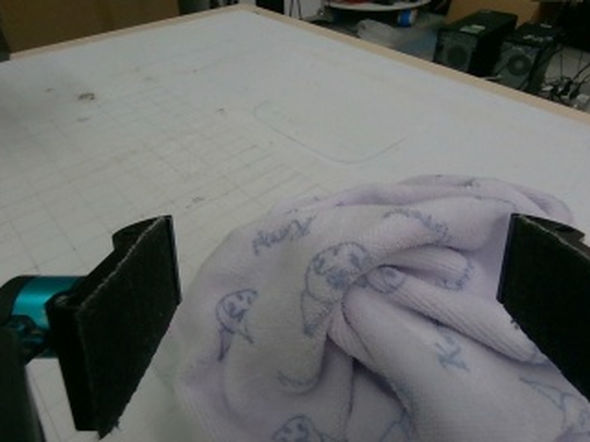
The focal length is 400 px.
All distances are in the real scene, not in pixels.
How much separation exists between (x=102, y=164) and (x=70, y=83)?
0.198 meters

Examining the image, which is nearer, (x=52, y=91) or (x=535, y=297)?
(x=535, y=297)

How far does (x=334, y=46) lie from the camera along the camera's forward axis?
1.821 ft

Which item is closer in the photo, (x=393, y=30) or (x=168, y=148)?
(x=168, y=148)

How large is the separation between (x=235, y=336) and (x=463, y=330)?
0.074 metres

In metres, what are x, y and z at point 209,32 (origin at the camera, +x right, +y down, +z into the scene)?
(-0.129, -0.285, 0.603)

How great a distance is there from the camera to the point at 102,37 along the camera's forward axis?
0.589 meters

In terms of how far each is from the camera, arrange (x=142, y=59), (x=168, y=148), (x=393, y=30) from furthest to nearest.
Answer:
1. (x=393, y=30)
2. (x=142, y=59)
3. (x=168, y=148)

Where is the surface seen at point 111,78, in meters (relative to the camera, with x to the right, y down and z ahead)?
(-0.219, -0.171, 0.477)

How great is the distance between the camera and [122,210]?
29.1 cm

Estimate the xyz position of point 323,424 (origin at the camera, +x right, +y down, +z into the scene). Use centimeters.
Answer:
(1.0, 6.7, 13.2)

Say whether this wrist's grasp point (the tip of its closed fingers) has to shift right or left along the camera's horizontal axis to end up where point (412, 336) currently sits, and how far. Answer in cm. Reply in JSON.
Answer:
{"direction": "right", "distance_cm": 2.5}

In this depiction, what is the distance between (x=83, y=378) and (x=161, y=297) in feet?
0.094

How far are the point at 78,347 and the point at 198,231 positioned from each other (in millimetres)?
215

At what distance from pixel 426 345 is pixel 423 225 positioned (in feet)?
0.113

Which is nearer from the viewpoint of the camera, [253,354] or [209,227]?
[253,354]

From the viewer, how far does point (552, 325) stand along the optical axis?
0.257 feet

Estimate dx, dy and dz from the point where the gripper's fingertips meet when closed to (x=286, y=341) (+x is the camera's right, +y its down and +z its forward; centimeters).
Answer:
(-1.2, 3.2, 1.4)

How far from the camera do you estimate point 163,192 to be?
30.8 centimetres

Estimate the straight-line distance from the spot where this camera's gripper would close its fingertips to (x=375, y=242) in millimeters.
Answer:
14

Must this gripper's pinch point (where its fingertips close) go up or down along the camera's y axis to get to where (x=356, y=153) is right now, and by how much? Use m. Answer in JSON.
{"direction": "up", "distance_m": 0.065}

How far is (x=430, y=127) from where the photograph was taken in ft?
1.253

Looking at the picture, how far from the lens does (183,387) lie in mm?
143

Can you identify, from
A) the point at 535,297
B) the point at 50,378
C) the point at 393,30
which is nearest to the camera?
the point at 535,297

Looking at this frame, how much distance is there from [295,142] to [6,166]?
0.807 feet

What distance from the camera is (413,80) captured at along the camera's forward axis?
0.467 m

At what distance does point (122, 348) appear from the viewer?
2.89 inches
